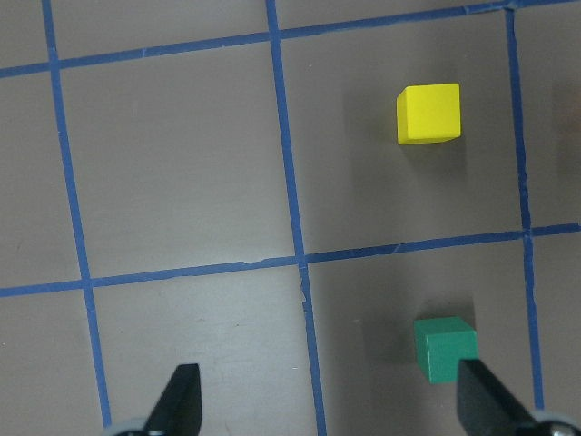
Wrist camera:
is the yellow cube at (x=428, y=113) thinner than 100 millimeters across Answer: yes
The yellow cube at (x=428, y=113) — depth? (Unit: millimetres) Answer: 393 millimeters
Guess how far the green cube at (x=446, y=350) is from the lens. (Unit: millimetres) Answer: 408 millimeters
